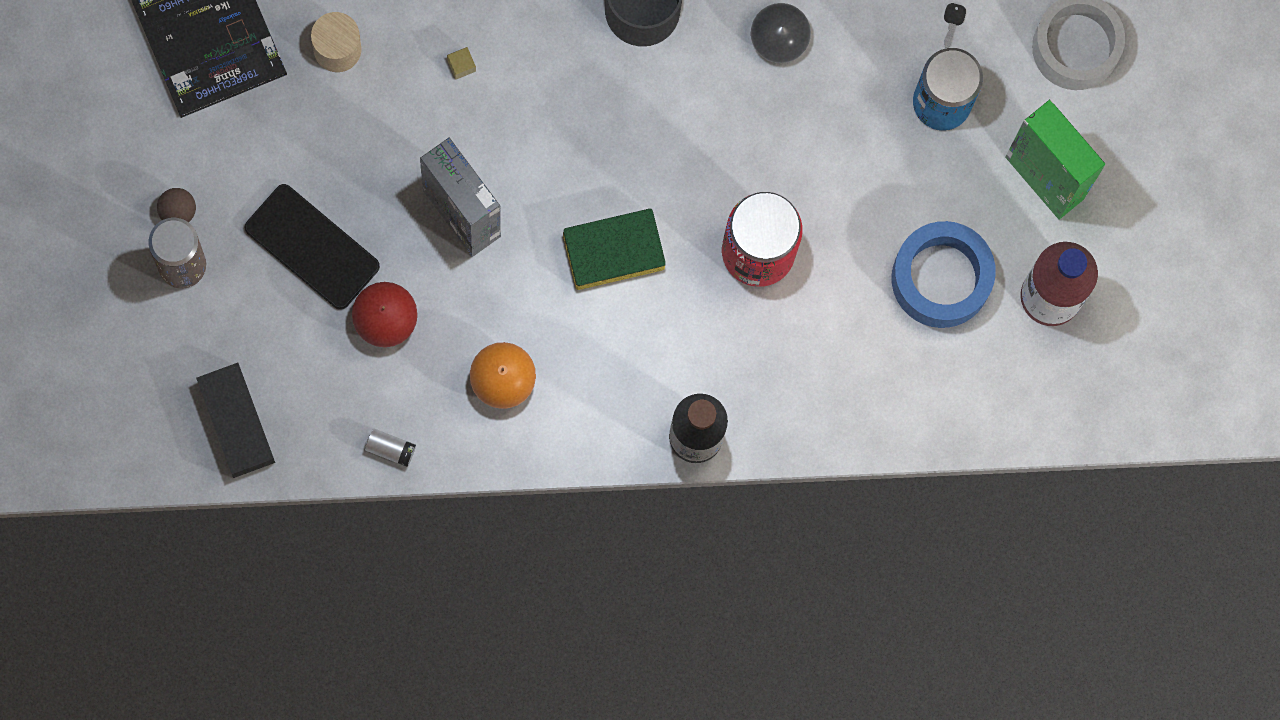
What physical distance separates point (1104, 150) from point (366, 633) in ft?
4.262

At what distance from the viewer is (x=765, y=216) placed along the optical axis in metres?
4.659

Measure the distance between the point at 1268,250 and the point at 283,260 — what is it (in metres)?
1.088

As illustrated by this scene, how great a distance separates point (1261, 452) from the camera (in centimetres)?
477.1

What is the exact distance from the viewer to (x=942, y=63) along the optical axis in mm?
4711

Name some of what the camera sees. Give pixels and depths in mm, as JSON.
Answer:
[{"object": "jar", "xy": [761, 239], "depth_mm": 4654}, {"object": "box", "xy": [460, 197], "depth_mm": 4624}]

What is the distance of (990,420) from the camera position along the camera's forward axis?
4.768 metres

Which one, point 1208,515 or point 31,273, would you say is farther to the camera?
point 1208,515

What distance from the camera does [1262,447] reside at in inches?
187.86

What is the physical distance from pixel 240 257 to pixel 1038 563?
1.340 m

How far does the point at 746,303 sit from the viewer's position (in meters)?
4.783

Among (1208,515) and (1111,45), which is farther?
(1208,515)

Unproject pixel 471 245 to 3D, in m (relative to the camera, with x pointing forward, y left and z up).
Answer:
(4.720, 0.183, 0.124)

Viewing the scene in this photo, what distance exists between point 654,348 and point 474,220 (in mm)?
280

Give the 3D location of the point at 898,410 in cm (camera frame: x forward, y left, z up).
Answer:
(476.7, -28.4, -5.5)

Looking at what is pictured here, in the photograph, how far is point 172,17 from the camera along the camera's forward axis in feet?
15.774

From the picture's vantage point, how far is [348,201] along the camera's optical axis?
15.714 feet

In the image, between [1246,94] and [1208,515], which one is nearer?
[1246,94]
